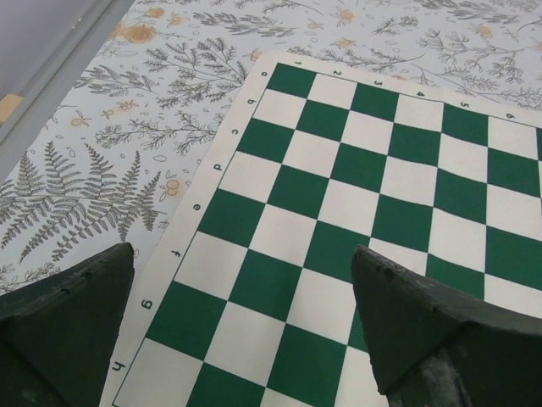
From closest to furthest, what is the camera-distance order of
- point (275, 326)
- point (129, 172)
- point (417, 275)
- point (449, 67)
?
point (417, 275) < point (275, 326) < point (129, 172) < point (449, 67)

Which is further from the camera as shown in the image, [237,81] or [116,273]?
[237,81]

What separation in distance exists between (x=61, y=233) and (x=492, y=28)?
17.37 inches

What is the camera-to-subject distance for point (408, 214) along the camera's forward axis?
26.0cm

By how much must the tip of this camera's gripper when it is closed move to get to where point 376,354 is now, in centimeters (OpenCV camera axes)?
(4.8, 3.0, -2.6)

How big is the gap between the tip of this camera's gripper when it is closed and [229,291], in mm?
81

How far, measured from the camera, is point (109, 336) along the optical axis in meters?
0.12

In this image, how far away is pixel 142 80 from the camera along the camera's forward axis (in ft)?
1.03

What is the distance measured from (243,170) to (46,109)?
178 millimetres

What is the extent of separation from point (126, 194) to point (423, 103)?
10.02 inches

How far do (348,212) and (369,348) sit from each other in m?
0.14

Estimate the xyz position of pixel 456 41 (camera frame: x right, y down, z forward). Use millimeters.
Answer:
(180, -158, 369)

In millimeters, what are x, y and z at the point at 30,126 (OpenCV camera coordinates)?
(-196, -63, 281)

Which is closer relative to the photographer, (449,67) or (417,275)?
(417,275)

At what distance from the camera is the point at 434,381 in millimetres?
86

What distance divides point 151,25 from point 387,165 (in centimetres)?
26.8

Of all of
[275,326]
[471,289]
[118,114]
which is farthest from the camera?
[118,114]

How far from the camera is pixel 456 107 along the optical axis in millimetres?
320

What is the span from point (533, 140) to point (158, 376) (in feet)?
1.07

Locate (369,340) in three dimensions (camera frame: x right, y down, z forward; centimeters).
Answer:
(3.4, 4.8, 13.0)

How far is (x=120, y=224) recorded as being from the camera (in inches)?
9.48

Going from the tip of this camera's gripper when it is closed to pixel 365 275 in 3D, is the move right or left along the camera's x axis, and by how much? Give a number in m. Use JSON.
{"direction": "right", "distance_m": 0.047}

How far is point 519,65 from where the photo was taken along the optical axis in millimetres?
355

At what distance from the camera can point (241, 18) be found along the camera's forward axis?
1.221 ft

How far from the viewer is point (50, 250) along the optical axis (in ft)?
0.74

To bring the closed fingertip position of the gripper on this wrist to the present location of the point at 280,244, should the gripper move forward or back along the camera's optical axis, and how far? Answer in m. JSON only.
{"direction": "forward", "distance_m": 0.092}

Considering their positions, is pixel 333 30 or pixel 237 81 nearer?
pixel 237 81
